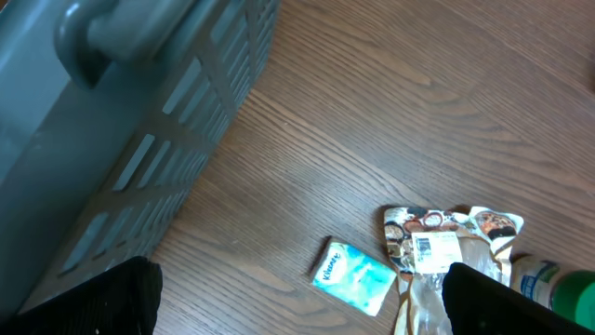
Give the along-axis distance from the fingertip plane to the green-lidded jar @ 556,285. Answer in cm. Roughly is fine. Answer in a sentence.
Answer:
Moving straight along its axis, the tool tip reaches the level of the green-lidded jar @ 556,285 after 14 centimetres.
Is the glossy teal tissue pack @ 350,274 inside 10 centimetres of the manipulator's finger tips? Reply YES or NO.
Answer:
NO.
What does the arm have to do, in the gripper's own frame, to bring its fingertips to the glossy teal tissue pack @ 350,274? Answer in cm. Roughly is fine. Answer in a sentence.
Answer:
The hand-frame displacement from the fingertips to the glossy teal tissue pack @ 350,274 is 5 centimetres to the right, 16 centimetres down and 16 centimetres forward.
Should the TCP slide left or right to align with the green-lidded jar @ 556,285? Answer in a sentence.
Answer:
From the hand's current position, the green-lidded jar @ 556,285 is to the right.
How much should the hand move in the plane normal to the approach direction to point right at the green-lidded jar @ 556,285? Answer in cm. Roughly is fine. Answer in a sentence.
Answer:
In the gripper's frame, pointing the fingers straight at the green-lidded jar @ 556,285 calls for a shift of 25 centimetres to the right and 15 centimetres down.
